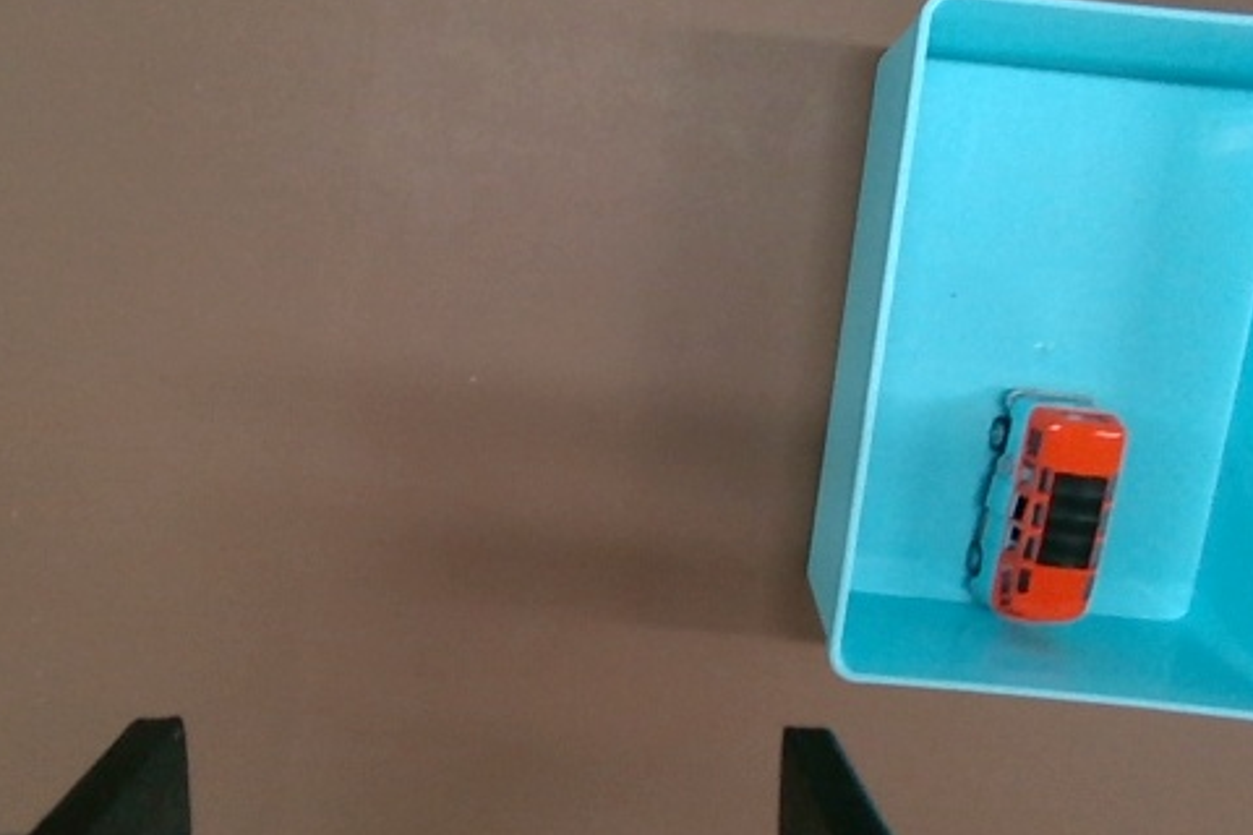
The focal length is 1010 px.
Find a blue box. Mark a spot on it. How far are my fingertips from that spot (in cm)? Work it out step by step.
Where the fingertips would meet: pixel (493, 752), depth ~ 16.4 cm
Blue box: pixel (1123, 204), depth ~ 54.1 cm
Forward = object depth - fingertip depth = 54.1 - 16.4 = 37.7 cm
Right of the fingertips ~ 31.5 cm
Down from the fingertips ~ -15.7 cm
Straight-line distance = sqrt(forward**2 + right**2 + down**2) = sqrt(37.7**2 + 31.5**2 + (-15.7)**2) = 51.6 cm
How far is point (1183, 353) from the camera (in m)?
0.553
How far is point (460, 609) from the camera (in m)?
0.591
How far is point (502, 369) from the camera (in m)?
0.568
